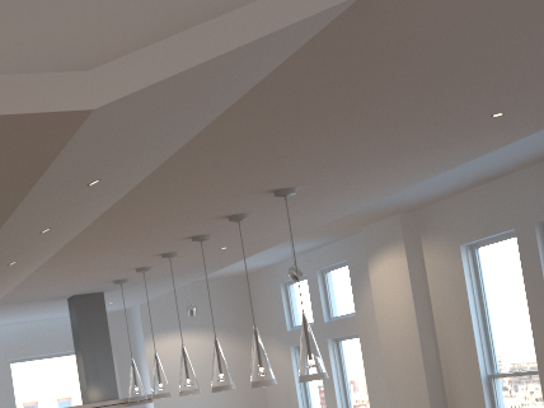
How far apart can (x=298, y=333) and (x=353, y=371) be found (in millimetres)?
1052

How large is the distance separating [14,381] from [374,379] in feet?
14.3

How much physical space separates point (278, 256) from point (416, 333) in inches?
93.1

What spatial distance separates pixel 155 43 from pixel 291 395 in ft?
31.1

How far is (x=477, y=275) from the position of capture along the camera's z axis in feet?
27.9

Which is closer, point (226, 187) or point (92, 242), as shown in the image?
point (226, 187)

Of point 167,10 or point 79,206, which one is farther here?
point 79,206

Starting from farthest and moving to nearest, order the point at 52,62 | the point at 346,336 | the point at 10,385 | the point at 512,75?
the point at 10,385 → the point at 346,336 → the point at 512,75 → the point at 52,62

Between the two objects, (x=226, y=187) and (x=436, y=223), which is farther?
(x=436, y=223)

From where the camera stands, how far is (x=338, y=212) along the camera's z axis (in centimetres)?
705

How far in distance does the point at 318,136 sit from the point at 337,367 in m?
6.51

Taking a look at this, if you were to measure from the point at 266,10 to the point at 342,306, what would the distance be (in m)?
8.04

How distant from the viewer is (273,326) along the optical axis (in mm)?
12116

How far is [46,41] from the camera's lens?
271 cm

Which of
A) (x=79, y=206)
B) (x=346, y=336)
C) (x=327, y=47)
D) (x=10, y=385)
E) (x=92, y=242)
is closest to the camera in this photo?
(x=327, y=47)

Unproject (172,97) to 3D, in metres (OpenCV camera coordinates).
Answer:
(-0.26, -0.28, 3.00)

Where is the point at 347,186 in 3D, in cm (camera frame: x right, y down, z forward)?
(40, -9, 602)

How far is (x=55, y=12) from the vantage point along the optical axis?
2.73m

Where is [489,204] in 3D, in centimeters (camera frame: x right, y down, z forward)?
(155, 0, 809)

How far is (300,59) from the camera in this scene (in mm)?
3415

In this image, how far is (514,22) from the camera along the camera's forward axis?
3.38m

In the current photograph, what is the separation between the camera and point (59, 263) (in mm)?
7428

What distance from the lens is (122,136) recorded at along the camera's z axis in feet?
10.7
